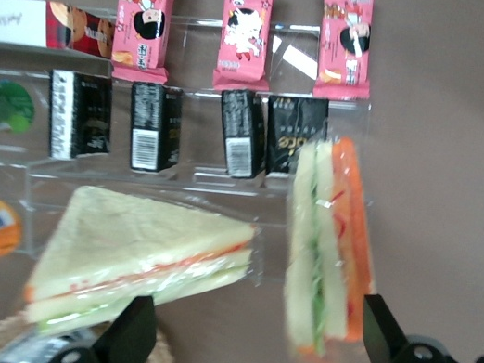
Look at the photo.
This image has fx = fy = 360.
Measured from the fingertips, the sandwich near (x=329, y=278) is 69 mm away.
